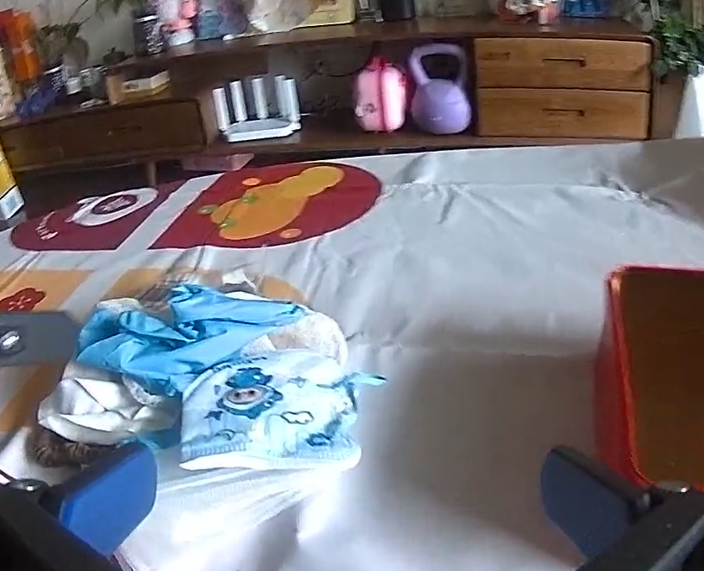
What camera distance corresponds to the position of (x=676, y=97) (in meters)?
1.519

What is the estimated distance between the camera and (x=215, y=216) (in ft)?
2.065

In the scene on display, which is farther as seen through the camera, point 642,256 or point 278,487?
point 642,256

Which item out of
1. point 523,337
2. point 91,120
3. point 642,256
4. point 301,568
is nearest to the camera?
point 301,568

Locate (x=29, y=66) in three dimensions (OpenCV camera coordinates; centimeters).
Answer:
(-125.6, -86.3, 210.7)

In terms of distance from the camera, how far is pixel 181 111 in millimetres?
1844

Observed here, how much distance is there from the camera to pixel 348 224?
0.576m

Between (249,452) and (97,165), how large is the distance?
1.987 m

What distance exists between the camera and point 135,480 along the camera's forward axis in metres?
0.126

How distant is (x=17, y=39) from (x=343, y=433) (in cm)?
241.7

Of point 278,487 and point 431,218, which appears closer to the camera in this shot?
point 278,487

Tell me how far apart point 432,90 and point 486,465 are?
5.028 ft

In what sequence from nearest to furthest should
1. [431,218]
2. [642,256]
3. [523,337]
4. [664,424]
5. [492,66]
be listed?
[664,424]
[523,337]
[642,256]
[431,218]
[492,66]

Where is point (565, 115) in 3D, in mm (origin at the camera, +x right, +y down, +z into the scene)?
(589, -475, 1622)

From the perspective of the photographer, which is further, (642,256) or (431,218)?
(431,218)

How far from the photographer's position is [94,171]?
2.069 meters

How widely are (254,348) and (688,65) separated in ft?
5.195

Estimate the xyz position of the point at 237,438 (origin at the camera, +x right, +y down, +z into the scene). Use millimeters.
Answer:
(-54, 72, 285)

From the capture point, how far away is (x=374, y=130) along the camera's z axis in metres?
1.788

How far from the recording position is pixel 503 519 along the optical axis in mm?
277

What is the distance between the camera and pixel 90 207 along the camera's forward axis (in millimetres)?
703

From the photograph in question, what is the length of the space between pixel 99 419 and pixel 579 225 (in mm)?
417

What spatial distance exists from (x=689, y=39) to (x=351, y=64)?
1.072 meters
